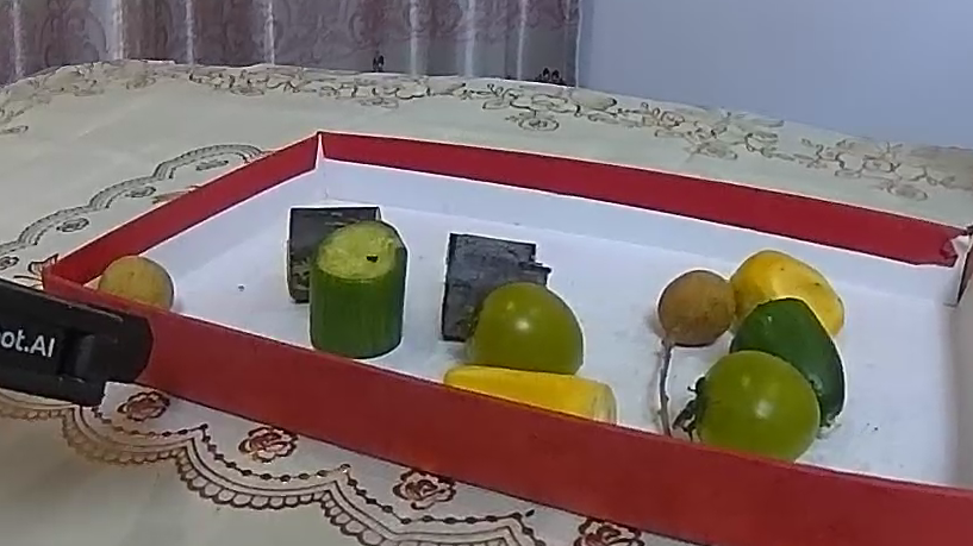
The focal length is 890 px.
If you were moving the small brown round fruit located at column 692, row 311 instead, would you move it right or left, as the camera sees it, to put it dead centre?
A: left
B: right
Answer:
A
For the shortest reach from an image edge to the small brown round fruit located at column 692, row 311, should the arm enter from the right or left edge?
A: left
B: right
Answer:
B
